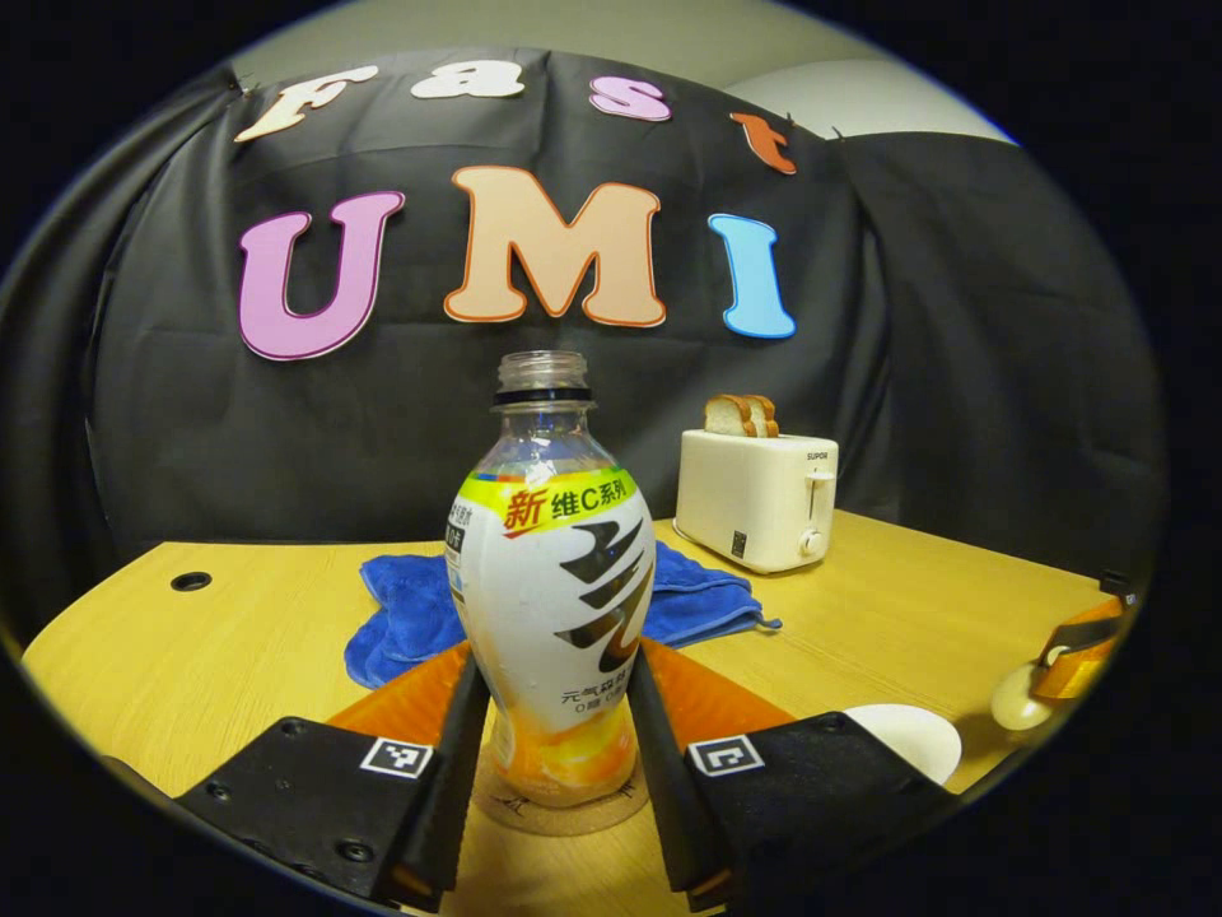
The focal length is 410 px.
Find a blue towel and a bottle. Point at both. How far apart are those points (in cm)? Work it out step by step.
Blue towel: pixel (704, 606), depth: about 29.4 cm
Bottle: pixel (551, 536), depth: about 8.7 cm
Offset in the image plane: about 16.1 cm
Depth offset = 29.4 - 8.7 = 20.7 cm
Distance = sqrt(offset in the image plane^2 + depth offset^2) = sqrt(16.1^2 + 20.7^2) = 26.2 cm
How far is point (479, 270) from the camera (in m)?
0.501
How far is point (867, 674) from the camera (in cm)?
19.1
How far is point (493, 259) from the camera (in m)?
0.503
